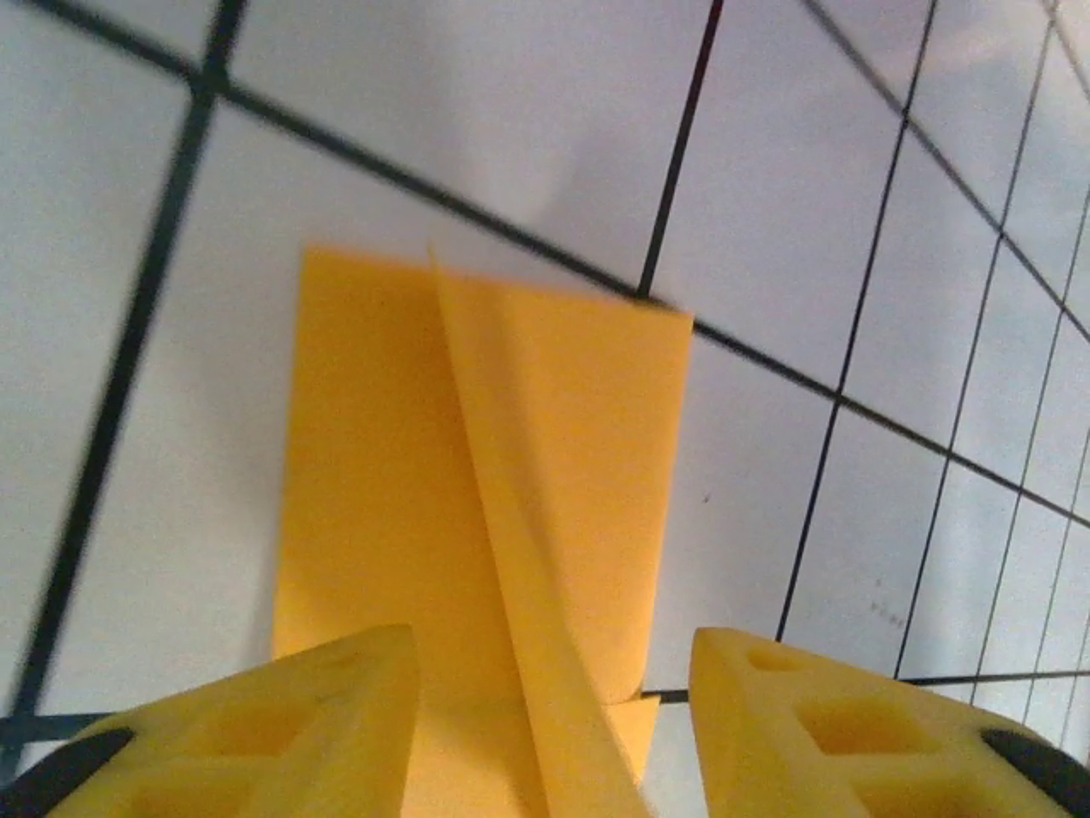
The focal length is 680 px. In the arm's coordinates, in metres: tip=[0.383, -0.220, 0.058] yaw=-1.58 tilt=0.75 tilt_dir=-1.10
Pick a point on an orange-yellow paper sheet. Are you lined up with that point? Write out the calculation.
Orange-yellow paper sheet: at (482, 435)
Spot straight below the gripper: (391, 562)
Error right in the image ≈ 0.022 m
Error up in the image ≈ 0.023 m
Image right, in the arm's axes = (cos(yaw), sin(yaw)) = (cos(-1.58), sin(-1.58)) = (-0.009, -1.000)
Image up, in the arm's axes = (-sin(yaw), cos(yaw)) = (1.000, -0.009)
Move = error right × image right + error up × image up = 0.022 × (-0.009, -1.000) + 0.023 × (1.000, -0.009) = (0.023, -0.022) m
Goal = tip + move = (0.383, -0.220) + (0.023, -0.022) = (0.406, -0.242) m
Length of the move = √(0.023² + (-0.022)²) = 0.032 m
Lined up (within 0.02 m)? 0.032 ≥ 0.02, so no
